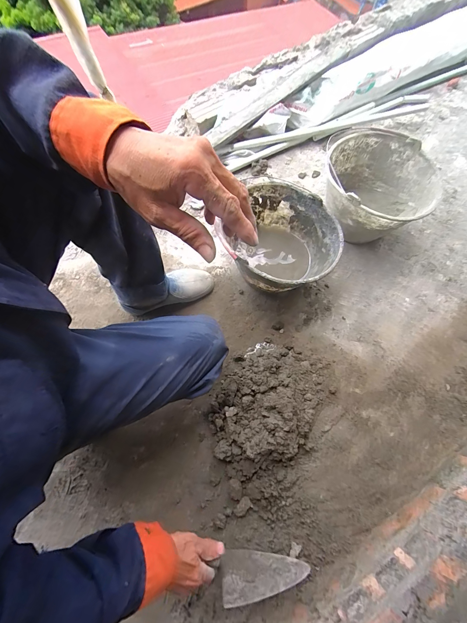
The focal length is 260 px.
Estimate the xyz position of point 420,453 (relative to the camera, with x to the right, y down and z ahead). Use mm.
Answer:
(417, 317, 579)

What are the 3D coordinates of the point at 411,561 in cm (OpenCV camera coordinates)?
(29.1, 40.7, 42.3)

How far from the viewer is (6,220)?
13.34 inches

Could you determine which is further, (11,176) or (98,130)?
(11,176)

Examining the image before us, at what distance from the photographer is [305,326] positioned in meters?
0.680

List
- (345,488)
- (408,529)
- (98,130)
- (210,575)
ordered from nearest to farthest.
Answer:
(98,130), (210,575), (408,529), (345,488)

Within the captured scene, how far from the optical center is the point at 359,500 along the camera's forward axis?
552mm

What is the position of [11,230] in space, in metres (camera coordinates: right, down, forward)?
(-0.298, -0.109, 0.349)

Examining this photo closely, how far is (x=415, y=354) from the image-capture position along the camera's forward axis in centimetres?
64.7

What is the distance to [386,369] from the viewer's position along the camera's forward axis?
639 mm

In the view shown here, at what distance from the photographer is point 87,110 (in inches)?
8.05

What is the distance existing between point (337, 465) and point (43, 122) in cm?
72.6

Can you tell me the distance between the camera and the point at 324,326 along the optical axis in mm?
677

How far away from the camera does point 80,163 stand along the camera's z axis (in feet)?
0.714

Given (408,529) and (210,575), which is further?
(408,529)

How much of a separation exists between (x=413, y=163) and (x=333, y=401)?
62.5 centimetres

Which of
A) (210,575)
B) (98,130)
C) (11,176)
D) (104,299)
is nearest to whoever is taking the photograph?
(98,130)

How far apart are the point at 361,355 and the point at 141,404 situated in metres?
0.525

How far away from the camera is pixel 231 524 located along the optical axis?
0.547 m

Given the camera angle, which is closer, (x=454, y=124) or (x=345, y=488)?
(x=345, y=488)

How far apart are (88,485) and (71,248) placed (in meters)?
0.618

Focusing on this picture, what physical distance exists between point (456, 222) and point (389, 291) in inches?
12.35

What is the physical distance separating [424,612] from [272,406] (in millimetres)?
335
